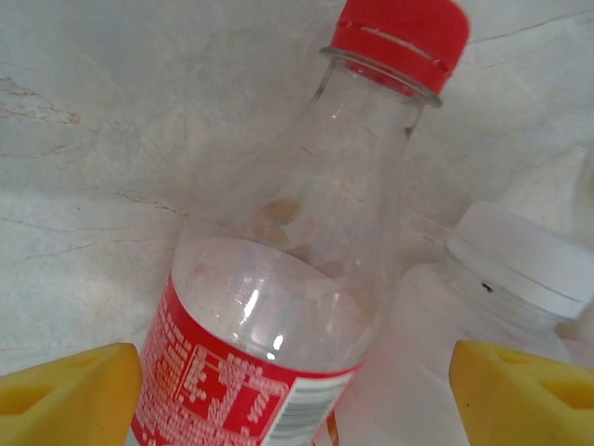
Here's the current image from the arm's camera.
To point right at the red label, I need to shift 0.021 metres to the left and 0.003 metres down.
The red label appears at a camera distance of 0.087 metres.
